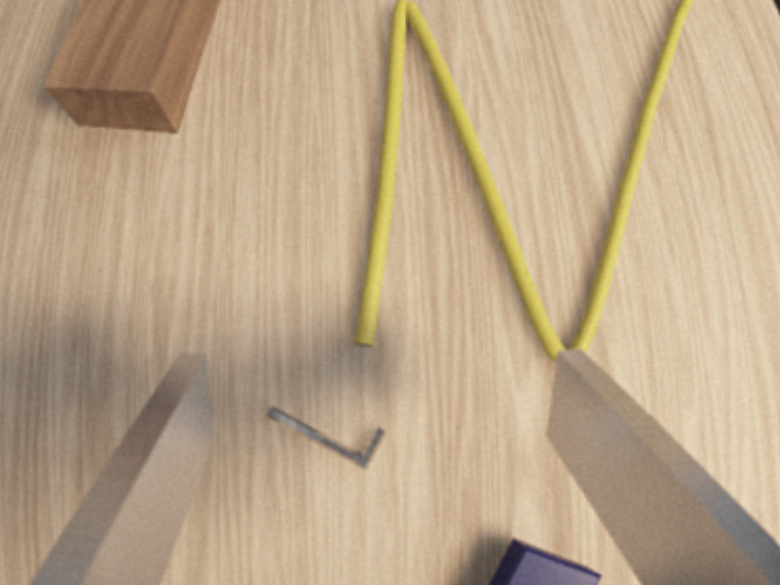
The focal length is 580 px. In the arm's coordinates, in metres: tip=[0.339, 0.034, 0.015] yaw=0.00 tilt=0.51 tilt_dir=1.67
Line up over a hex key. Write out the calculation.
Hex key: at (331, 441)
Going straight down, the gripper lands at: (380, 405)
Gap right in the picture ≈ -0.014 m
Gap up in the picture ≈ -0.010 m
Picture right, in the arm's axes = (cos(yaw), sin(yaw)) = (cos(0.00), sin(0.00)) = (1.000, 0.000)
Picture up, in the arm's axes = (-sin(yaw), cos(yaw)) = (0.000, 1.000)
Move = gap right × picture right + gap up × picture up = -0.014 × (1.000, 0.000) + (-0.010) × (0.000, 1.000) = (-0.014, -0.010) m
New position = tip + move = (0.339, 0.034) + (-0.014, -0.010) = (0.325, 0.024) m
Distance to move = √((-0.014)² + (-0.010)²) = 0.017 m
Lined up before moving (within 0.02 m)? 0.017 < 0.02, so yes
